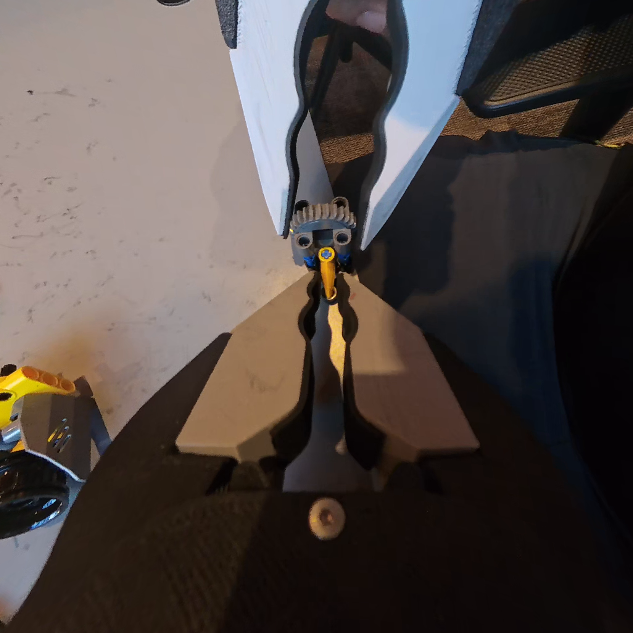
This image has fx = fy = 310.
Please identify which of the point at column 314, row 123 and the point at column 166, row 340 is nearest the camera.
the point at column 166, row 340

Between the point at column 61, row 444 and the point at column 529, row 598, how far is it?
0.159 m

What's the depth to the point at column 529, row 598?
0.042 m

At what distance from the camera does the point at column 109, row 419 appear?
0.156 m

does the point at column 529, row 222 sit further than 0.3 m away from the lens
no

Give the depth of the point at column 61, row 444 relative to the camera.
0.132 m

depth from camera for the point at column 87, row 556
0.052 m

